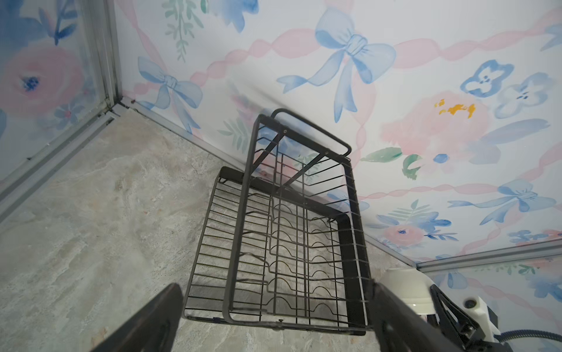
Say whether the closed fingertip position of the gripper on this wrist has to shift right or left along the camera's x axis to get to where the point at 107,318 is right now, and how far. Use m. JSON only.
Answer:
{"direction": "left", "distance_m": 0.266}

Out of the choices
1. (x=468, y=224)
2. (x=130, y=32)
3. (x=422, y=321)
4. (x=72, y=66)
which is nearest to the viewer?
(x=422, y=321)

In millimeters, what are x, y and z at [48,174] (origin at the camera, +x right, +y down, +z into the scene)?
(-403, -9, 345)

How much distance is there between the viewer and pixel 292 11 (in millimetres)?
311

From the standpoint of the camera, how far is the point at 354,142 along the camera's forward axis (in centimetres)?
46.8

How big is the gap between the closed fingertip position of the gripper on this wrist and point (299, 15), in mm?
369

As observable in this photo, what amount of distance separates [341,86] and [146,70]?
0.42 metres

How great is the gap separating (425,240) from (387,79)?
0.61m

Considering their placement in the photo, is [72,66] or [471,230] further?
[471,230]

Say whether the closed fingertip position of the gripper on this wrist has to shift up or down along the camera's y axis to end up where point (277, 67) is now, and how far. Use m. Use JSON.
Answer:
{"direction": "up", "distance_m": 0.251}

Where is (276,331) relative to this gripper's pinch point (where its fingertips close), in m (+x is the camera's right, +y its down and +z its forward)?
(0.000, 0.255, 0.326)

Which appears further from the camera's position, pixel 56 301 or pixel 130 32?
pixel 130 32

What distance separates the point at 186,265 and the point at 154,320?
36.2cm

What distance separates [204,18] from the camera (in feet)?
1.13

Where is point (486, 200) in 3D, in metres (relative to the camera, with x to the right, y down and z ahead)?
(0.550, 0.051, 0.514)

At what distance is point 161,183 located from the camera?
431 millimetres

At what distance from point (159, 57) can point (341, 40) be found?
36.5 centimetres

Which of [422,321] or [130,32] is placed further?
[130,32]

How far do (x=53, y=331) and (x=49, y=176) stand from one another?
23.3cm

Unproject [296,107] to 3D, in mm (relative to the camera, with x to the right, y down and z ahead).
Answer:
(42, -147, 433)

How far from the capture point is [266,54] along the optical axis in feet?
1.20

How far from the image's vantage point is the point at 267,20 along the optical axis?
0.33 metres

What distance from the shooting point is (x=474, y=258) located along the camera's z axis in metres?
0.69

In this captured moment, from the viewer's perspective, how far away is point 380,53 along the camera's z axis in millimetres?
330

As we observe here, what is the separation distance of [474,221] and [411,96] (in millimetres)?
473

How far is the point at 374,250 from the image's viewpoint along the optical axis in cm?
69.8

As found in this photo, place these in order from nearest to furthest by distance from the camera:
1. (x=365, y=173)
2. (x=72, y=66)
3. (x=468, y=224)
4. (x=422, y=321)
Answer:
(x=422, y=321)
(x=72, y=66)
(x=365, y=173)
(x=468, y=224)
